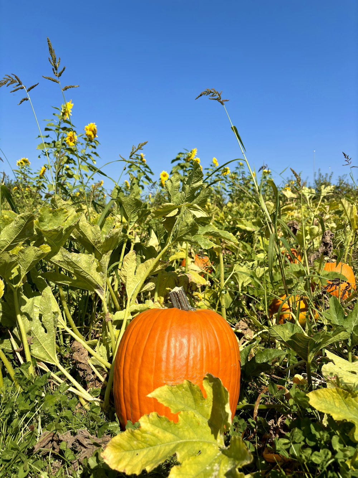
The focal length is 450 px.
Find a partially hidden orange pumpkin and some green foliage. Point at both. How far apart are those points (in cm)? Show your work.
Partially hidden orange pumpkin: at (172, 357), depth ≈ 110.4 cm
Green foliage: at (183, 434), depth ≈ 85.4 cm
Difference in the image plane ≈ 8.4 cm
Depth difference = 110.4 − 85.4 = 25.0 cm
Total distance = √(difference in the image plane² + depth difference²) = √(8.4² + 25.0²) = 26.4 cm
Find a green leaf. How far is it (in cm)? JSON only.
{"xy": [304, 339], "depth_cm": 102.2}
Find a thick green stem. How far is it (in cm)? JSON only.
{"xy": [23, 334], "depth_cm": 116.9}
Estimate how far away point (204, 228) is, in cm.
126.8
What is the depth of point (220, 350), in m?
1.13
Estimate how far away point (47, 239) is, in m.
1.13
